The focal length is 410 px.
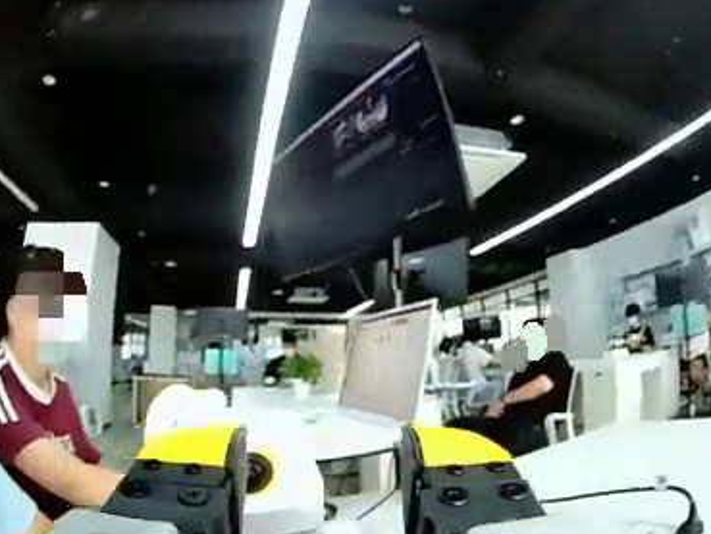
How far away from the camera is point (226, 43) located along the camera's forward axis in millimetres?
2292

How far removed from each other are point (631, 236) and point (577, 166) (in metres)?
1.688

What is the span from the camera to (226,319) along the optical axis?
4.185 m

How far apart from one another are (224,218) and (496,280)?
4041 millimetres

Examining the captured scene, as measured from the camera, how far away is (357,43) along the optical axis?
8.146 feet

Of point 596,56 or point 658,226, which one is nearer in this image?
point 596,56

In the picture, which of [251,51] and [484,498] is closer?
[484,498]

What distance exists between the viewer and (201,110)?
2.901 meters

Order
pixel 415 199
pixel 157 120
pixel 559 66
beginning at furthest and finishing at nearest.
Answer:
pixel 157 120, pixel 559 66, pixel 415 199

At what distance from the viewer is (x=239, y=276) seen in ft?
19.071

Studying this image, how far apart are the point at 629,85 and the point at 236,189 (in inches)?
156.48

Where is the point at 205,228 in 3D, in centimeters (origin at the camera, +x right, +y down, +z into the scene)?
(-189.3, -47.7, 489.2)

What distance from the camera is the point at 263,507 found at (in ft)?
0.520

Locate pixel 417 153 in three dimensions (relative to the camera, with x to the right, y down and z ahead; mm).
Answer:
(114, -205, 715)

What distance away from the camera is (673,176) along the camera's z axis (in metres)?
3.852

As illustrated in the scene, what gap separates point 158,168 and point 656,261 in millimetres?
5937

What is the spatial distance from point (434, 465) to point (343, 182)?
0.825 metres

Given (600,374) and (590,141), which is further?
(590,141)

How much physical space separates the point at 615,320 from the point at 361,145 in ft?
17.186

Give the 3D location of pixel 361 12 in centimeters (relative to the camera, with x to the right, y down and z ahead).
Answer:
(6.3, -163.1, 226.0)

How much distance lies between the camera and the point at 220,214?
15.069 feet

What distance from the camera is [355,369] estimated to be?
3.072 feet

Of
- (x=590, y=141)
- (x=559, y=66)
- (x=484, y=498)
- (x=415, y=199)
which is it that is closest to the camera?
(x=484, y=498)
